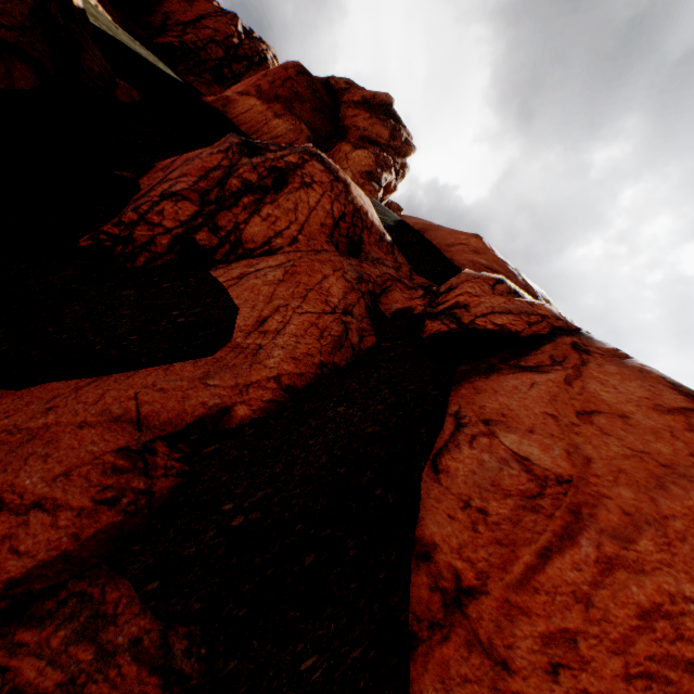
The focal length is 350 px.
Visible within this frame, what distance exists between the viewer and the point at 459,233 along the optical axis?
9766mm

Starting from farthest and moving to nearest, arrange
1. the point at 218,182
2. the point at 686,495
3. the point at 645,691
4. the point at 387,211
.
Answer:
the point at 387,211
the point at 218,182
the point at 686,495
the point at 645,691

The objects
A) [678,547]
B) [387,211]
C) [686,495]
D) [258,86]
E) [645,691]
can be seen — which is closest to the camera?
[645,691]

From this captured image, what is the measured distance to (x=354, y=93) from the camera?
2095cm

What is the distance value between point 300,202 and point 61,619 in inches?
259

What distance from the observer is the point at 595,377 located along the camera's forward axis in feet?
14.7

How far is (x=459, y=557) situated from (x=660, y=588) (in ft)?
5.19

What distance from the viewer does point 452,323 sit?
563 centimetres

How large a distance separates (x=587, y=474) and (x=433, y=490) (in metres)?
1.55

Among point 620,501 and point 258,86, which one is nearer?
point 620,501

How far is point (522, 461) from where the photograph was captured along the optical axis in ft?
12.4

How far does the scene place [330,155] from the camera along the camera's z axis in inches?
766

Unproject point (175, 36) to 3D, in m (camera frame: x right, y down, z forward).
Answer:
(-15.22, -27.52, 30.73)

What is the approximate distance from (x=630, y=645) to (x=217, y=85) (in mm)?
42482

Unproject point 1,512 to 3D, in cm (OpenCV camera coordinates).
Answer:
(-301, 144, 302)

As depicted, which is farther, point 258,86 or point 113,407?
point 258,86

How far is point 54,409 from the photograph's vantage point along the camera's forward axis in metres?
3.74

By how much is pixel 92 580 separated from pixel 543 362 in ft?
18.8

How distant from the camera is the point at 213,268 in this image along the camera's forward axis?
6.10 m

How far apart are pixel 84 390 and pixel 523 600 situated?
4979mm

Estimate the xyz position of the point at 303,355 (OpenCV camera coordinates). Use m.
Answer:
(-0.60, 0.11, 4.75)

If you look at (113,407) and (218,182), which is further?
(218,182)

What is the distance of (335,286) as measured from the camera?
5.71m
